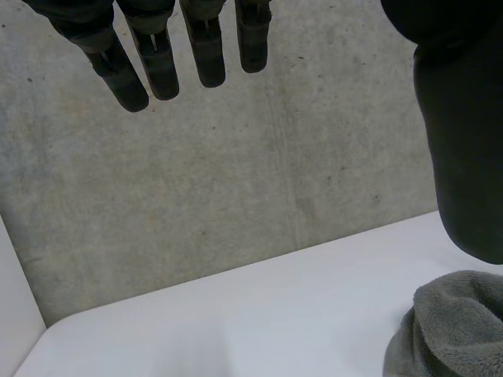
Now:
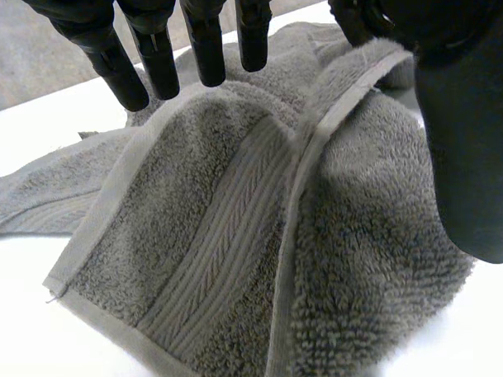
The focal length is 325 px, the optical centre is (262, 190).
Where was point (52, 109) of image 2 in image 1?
[124, 330]
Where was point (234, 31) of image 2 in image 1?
[299, 251]
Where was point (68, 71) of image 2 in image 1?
[144, 280]
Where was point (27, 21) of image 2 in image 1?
[123, 242]
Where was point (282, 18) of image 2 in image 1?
[345, 243]
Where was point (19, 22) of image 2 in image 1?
[116, 242]
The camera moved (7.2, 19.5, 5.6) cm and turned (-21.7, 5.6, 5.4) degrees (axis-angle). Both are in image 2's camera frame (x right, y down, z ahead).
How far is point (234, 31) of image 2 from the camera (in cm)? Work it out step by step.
Same point in image 1: (299, 251)
Lens distortion: small
Corrected for the turn = (299, 251) rotated by (21.7, -5.6, -5.4) degrees = (266, 124)
Parallax in y = 124 - 31 = 93 px
Pixels from centre = 124 - 190 = -66 px
Depth = (focal length * move down - pixels from centre * move ahead) / parallax = (325 * 19.5 - (-66) * 5.6) / 93 = (6337.5 - (-369.6)) / 93 = 6707.1 / 93 = 72.1 cm
